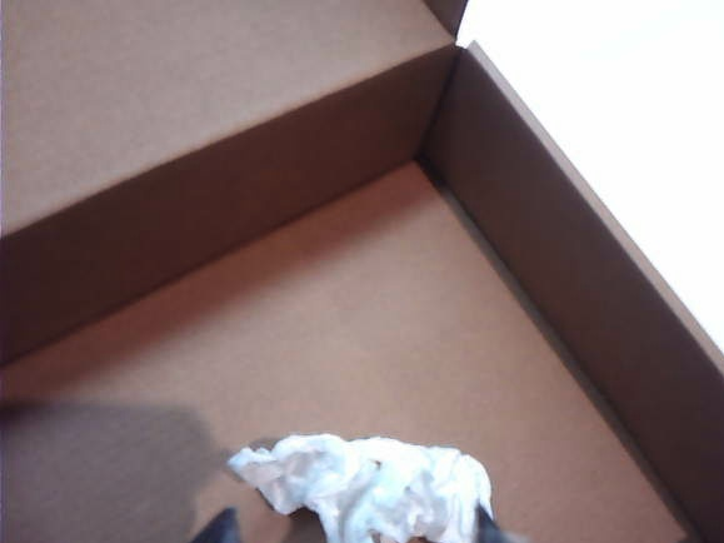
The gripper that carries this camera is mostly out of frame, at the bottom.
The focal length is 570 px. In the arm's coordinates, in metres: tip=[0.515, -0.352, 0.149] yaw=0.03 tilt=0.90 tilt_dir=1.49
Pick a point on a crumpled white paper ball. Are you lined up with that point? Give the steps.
Crumpled white paper ball: at (368, 491)
Going straight down, the gripper lands at: (341, 531)
Error right in the image ≈ 0.006 m
Error up in the image ≈ 0.010 m
Image right, in the arm's axes = (cos(yaw), sin(yaw)) = (cos(0.03), sin(0.03)) = (1.000, 0.030)
Image up, in the arm's axes = (-sin(yaw), cos(yaw)) = (-0.030, 1.000)
Move = error right × image right + error up × image up = 0.006 × (1.000, 0.030) + 0.010 × (-0.030, 1.000) = (0.006, 0.010) m
New position = tip + move = (0.515, -0.352) + (0.006, 0.010) = (0.521, -0.342) m
Distance to move = √(0.006² + 0.010²) = 0.012 m
Lined up (within 0.02 m)? 0.012 < 0.02, so yes
